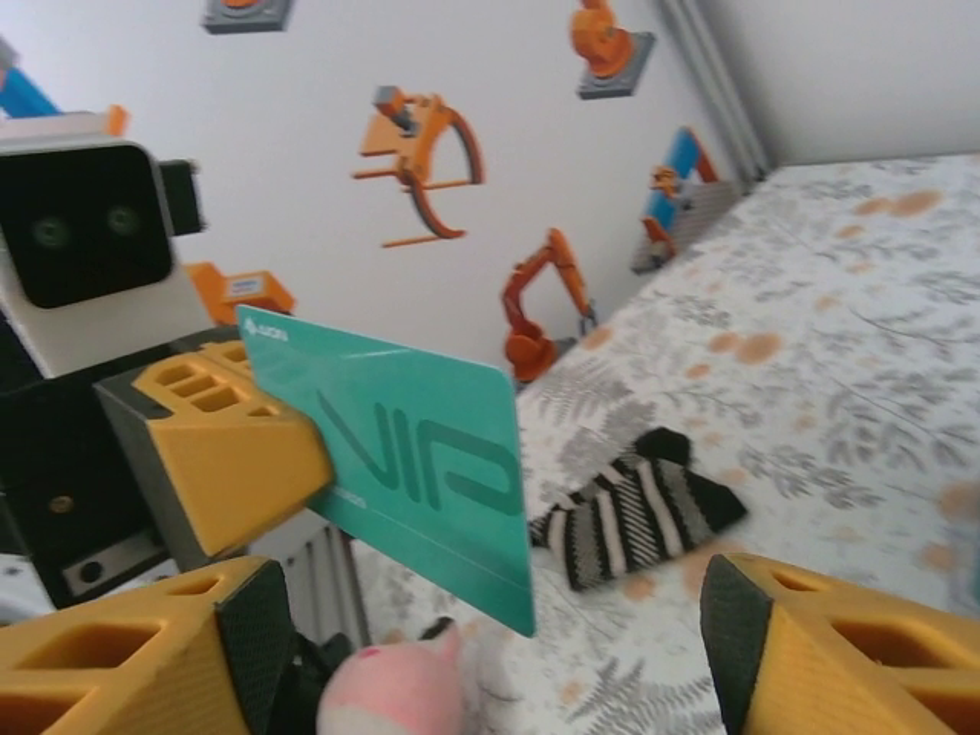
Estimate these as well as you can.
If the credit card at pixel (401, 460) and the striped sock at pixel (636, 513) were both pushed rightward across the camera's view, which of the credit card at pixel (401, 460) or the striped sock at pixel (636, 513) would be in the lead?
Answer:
The striped sock
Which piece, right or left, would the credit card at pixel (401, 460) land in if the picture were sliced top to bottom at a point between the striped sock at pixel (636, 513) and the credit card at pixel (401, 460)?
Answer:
Left
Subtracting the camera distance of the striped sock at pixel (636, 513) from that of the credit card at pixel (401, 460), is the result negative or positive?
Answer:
Negative
